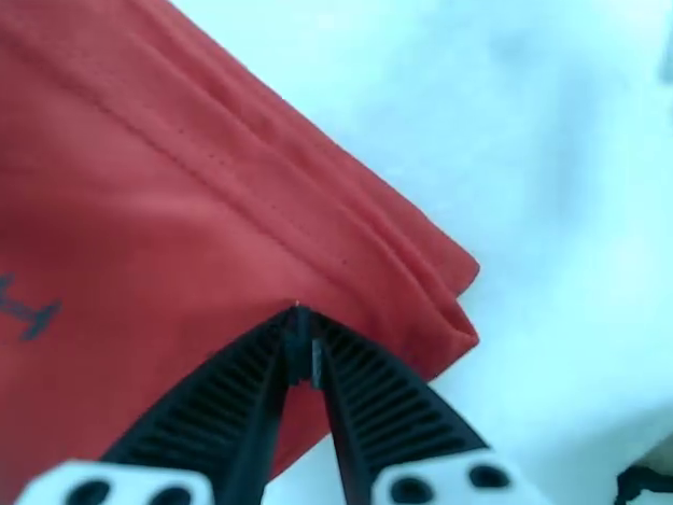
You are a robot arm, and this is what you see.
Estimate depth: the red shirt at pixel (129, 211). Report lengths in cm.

Approx. 14.0 centimetres.

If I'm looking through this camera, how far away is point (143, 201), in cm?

Approx. 14.0 centimetres.

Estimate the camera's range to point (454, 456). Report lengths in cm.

Approx. 8.1 centimetres.

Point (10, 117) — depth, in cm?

Approx. 13.4 centimetres.

